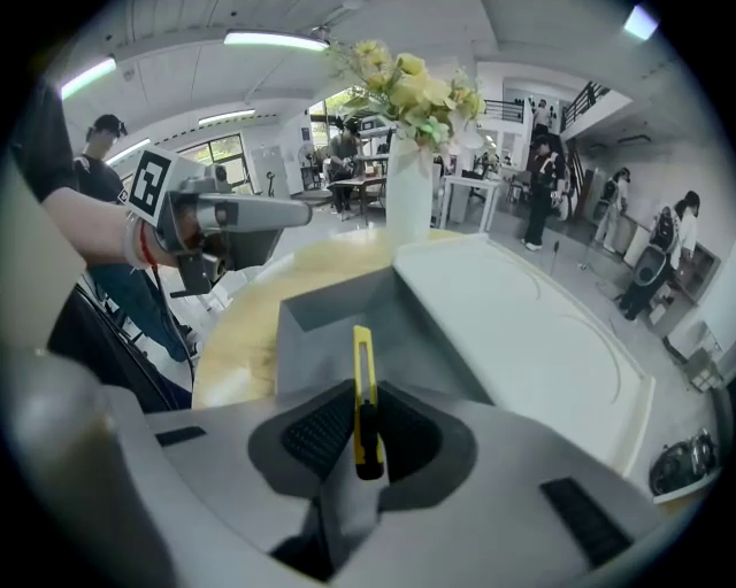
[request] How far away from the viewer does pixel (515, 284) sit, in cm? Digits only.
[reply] 14
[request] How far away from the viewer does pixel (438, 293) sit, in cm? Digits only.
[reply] 14
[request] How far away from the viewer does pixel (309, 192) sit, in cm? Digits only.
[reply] 506
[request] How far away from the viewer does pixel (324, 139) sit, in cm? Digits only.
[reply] 499
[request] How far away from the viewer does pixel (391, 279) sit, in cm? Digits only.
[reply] 19
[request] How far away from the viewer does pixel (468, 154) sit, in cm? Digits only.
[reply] 197
